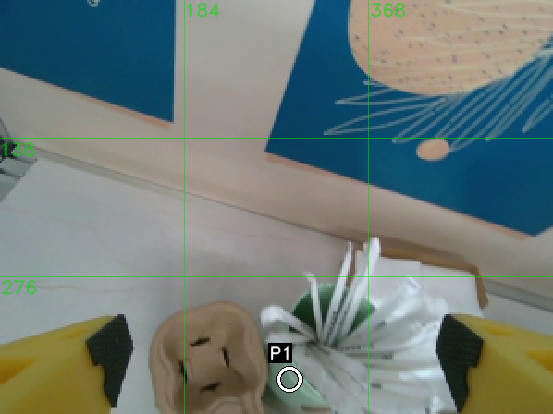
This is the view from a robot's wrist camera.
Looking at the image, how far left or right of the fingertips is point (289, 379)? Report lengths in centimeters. 0.9 to the right
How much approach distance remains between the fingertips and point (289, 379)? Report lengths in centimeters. 13.6
